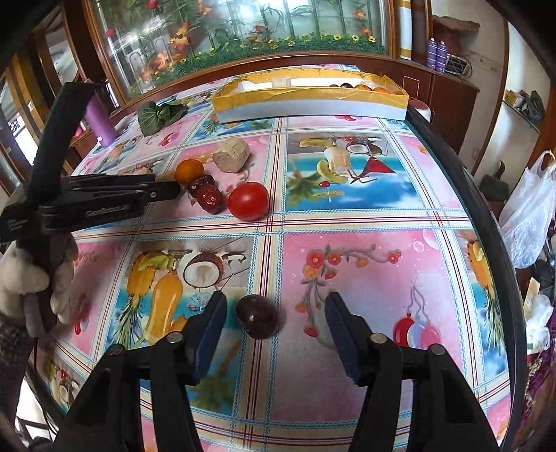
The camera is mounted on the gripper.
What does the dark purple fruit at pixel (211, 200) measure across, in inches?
About 0.8 inches

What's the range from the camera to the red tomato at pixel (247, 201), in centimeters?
About 15.4 centimeters

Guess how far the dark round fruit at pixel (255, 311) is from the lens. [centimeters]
About 10.9 centimeters

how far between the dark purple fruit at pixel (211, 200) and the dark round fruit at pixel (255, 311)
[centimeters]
About 10.4 centimeters

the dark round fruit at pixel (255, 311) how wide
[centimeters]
About 2.1 centimeters

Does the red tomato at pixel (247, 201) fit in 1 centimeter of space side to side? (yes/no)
No

